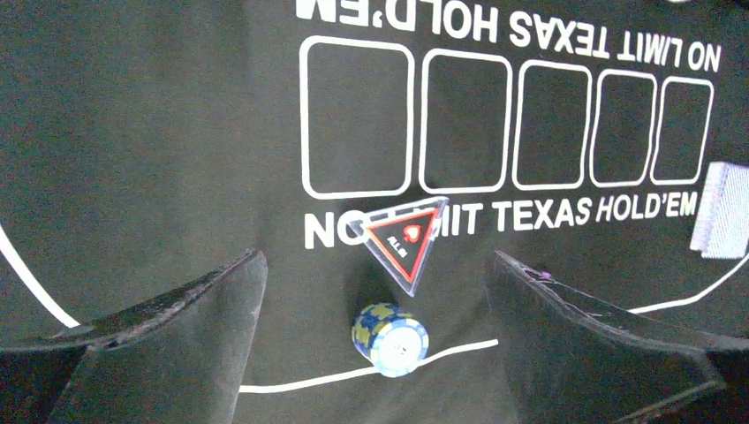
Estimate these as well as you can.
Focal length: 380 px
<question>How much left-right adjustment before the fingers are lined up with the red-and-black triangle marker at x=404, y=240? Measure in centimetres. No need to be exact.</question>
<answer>2 centimetres right</answer>
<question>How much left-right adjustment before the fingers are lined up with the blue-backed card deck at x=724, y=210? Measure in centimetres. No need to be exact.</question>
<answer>35 centimetres right</answer>
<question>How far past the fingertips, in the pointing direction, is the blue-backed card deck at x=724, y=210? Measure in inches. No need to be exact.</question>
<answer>around 6 inches</answer>
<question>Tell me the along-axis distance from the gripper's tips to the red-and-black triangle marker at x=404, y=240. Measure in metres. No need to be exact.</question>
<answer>around 0.06 metres</answer>
